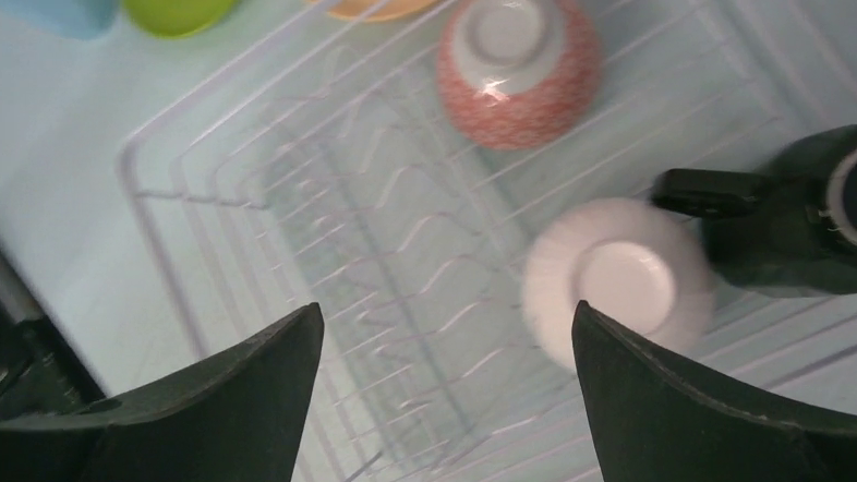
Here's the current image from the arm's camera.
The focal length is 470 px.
Of the white bowl located at [618, 258] and the black mug, which is nearer to your fingertips?

The white bowl

